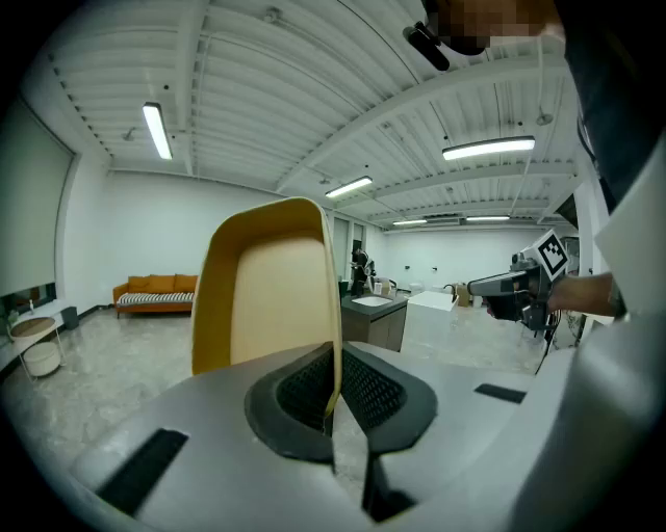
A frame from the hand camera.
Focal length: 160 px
A string stretched from the point at (457, 338) to the point at (366, 309) would measure 2.10m.
Measured from the camera, the point at (299, 124) is 1.68m away.
The distance from the camera to the point at (455, 153) is 1.45m.
The Euclidean distance from the point at (455, 153) to the point at (249, 187) measures 3.96m.
Measured from the camera, the point at (366, 309) is 1.32m away.
The point at (457, 338) sits 2.08m from the camera.
